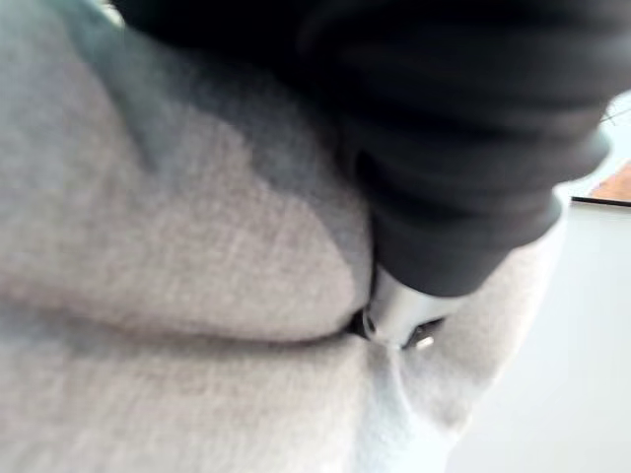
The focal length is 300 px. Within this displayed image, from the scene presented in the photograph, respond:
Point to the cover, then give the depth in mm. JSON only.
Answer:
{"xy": [197, 246], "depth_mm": 63}

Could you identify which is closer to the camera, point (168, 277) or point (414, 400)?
point (168, 277)

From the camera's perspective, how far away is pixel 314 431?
0.268 ft

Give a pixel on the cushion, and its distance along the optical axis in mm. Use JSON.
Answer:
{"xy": [177, 297], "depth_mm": 64}

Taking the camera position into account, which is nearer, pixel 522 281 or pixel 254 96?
pixel 254 96

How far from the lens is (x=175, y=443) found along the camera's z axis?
6.7 cm

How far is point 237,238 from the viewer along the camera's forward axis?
0.066 m

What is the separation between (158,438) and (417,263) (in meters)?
0.070

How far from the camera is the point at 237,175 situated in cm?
6.3

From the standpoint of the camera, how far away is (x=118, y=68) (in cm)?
5.4

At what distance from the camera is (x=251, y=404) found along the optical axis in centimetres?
7.5

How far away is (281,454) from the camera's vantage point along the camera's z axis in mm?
77

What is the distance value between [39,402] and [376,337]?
7.9cm

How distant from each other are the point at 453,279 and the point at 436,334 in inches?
1.30

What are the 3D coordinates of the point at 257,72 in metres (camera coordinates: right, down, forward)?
(-0.014, -0.036, 0.062)

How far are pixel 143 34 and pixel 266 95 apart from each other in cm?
2.5

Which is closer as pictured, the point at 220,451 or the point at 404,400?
the point at 220,451

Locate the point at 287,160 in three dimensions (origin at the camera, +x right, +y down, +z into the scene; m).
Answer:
(-0.008, -0.019, 0.067)

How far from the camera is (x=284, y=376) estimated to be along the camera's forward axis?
0.260ft
